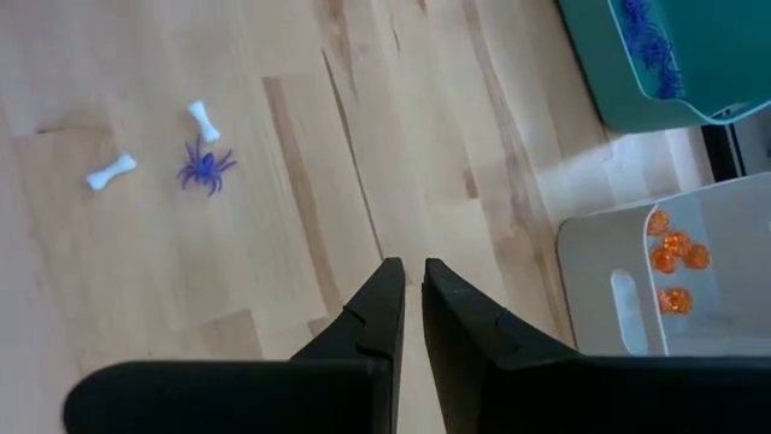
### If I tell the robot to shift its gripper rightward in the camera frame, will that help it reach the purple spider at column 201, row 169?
no

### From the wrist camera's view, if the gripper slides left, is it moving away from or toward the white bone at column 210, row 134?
toward

